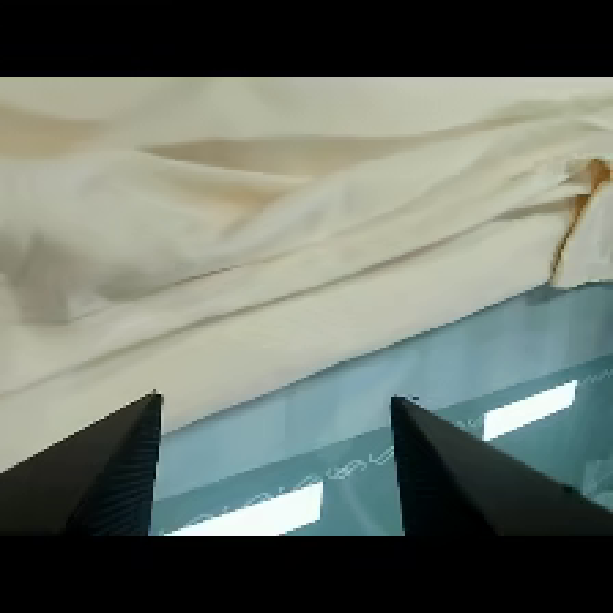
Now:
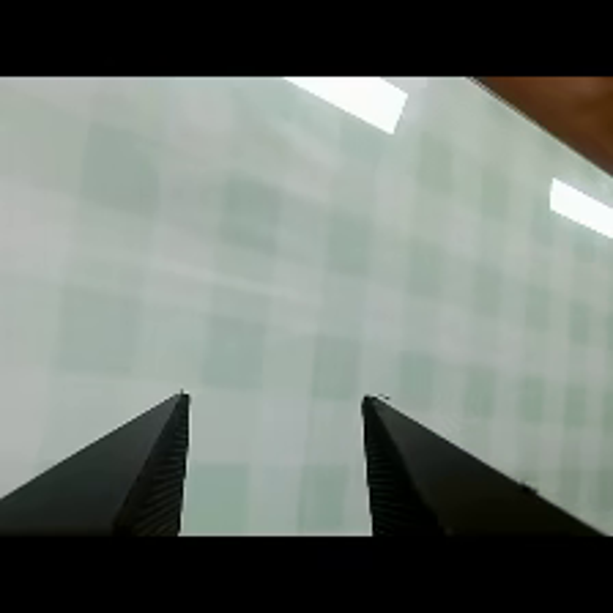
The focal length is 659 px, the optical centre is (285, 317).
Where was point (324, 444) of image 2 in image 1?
[319, 277]
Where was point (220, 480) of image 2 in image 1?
[193, 335]
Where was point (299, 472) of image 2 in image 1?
[291, 313]
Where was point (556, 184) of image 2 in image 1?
out of view
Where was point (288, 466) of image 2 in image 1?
[277, 308]
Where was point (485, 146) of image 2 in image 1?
out of view
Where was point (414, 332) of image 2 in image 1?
[426, 126]
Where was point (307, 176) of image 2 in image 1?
out of view
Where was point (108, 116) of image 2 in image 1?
out of view
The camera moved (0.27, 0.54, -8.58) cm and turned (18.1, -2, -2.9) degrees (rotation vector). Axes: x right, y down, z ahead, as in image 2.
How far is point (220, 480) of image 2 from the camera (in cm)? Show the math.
Same point in image 1: (193, 335)
Lens distortion: small
With the camera's turn undone = (193, 335) rotated by (-18.1, 2, 2.9) degrees = (205, 547)
Shift in y = 547 - 480 = 67 px
Pixels from centre = 547 - 317 = 230 px
Depth = (focal length · move down - pixels from centre · move ahead) / shift = (659 · 0.54 - 230 · (-8.58)) / 67 = (355.86 - (-1973.4)) / 67 = 2329.26 / 67 = 34.8 cm
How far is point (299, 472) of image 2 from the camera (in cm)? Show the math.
Same point in image 1: (291, 313)
Lens distortion: small
With the camera's turn undone = (291, 313) rotated by (-18.1, 2, 2.9) degrees = (310, 529)
Shift in y = 529 - 472 = 57 px
Pixels from centre = 529 - 317 = 212 px
Depth = (focal length · move down - pixels from centre · move ahead) / shift = (659 · 0.54 - 212 · (-8.58)) / 57 = (355.86 - (-1818.96)) / 57 = 2174.82 / 57 = 38.2 cm
